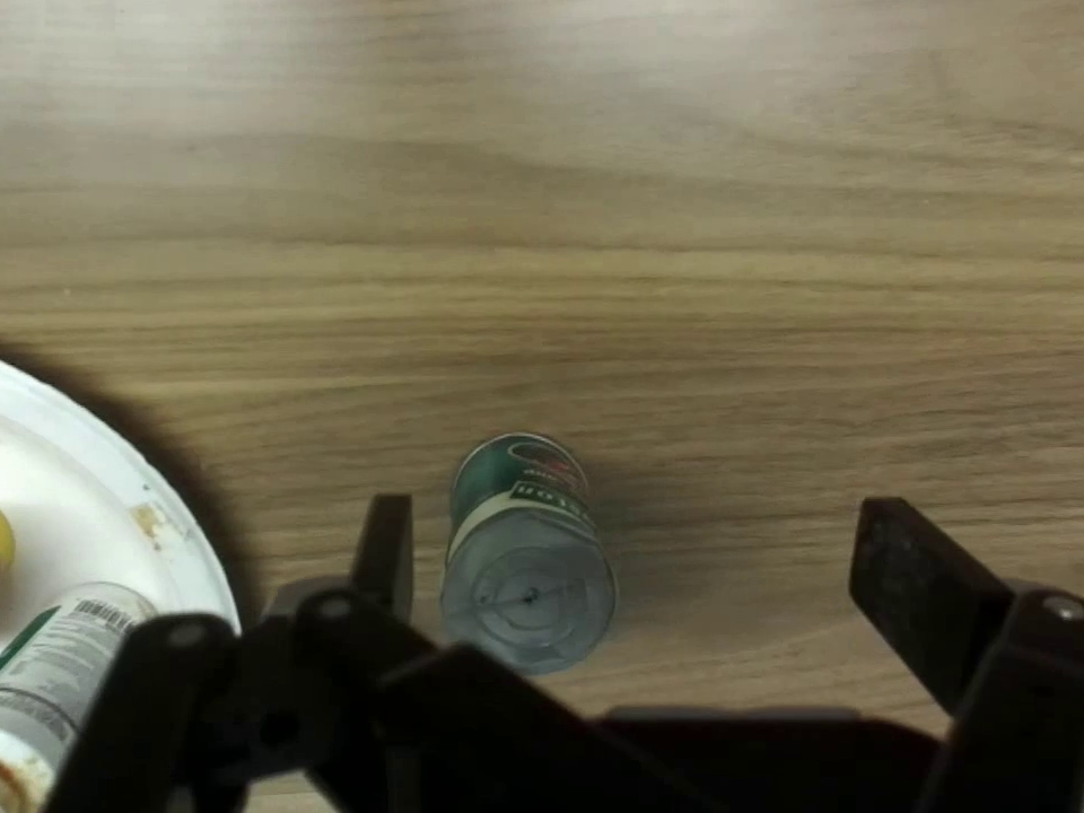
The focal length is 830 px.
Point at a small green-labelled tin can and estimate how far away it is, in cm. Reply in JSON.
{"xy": [533, 564], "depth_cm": 20.5}
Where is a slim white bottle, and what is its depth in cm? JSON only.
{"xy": [43, 678], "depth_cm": 22.5}
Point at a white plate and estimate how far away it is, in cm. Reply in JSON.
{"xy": [66, 453], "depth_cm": 25.8}
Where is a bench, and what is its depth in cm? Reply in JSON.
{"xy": [657, 226], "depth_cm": 24.4}
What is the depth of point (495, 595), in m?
0.208
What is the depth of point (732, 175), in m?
0.240
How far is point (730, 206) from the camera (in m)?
0.242
